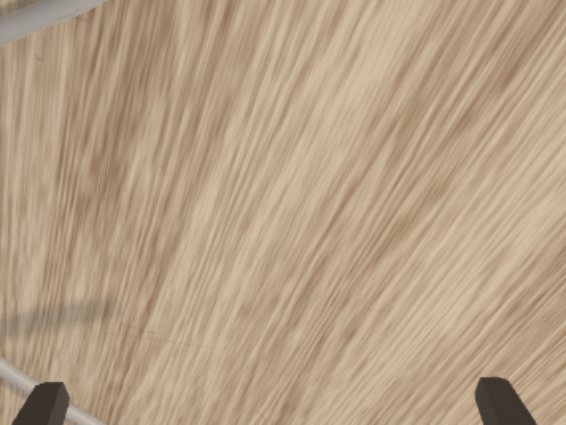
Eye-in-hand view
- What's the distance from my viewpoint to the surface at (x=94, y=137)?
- 12.5 centimetres
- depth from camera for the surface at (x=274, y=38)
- 11.3 centimetres
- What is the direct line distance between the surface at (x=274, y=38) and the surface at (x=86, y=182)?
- 5.6 centimetres
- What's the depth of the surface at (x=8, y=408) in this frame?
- 18.7 centimetres
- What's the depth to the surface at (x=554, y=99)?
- 12.4 centimetres
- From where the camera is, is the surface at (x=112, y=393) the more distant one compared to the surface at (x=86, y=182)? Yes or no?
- yes
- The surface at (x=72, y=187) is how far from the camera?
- 13.3 centimetres
